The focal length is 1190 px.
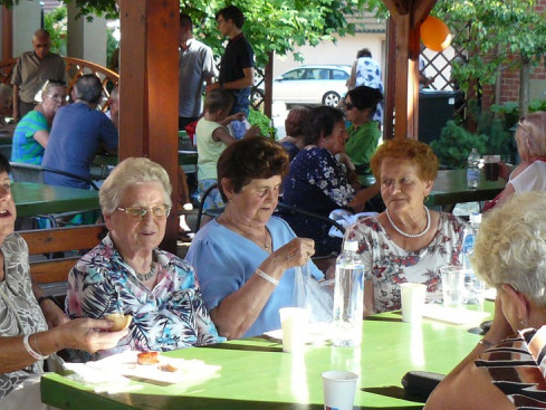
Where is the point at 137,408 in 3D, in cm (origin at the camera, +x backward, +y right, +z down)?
(-257, -29, 44)

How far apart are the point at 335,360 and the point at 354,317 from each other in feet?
0.58

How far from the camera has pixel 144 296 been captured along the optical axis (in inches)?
134

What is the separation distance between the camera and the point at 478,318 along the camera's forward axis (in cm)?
361

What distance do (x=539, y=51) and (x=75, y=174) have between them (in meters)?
11.9

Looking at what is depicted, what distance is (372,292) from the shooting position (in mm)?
4028

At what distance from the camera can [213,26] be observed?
1789cm

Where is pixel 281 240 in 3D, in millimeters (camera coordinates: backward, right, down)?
(-3979, 29, 120)

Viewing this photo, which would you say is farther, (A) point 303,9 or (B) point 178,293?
(A) point 303,9

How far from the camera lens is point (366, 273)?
4037mm

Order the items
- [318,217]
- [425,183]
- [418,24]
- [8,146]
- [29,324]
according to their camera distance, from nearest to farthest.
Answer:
1. [29,324]
2. [425,183]
3. [318,217]
4. [418,24]
5. [8,146]

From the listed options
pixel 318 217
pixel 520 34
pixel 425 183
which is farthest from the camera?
pixel 520 34

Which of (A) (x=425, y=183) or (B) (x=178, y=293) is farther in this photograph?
(A) (x=425, y=183)

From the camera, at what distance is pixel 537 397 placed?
86.5 inches

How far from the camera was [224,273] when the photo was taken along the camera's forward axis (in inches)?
149

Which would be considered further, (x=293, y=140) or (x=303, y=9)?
(x=303, y=9)

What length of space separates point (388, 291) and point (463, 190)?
135 inches

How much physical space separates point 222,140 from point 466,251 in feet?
17.4

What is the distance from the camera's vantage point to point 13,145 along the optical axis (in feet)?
30.8

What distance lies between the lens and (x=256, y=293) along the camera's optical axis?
361 centimetres

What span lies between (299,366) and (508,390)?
0.88 m

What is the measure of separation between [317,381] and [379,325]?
75 centimetres

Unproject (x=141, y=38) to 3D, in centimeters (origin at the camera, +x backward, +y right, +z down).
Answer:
(-466, -52, -66)
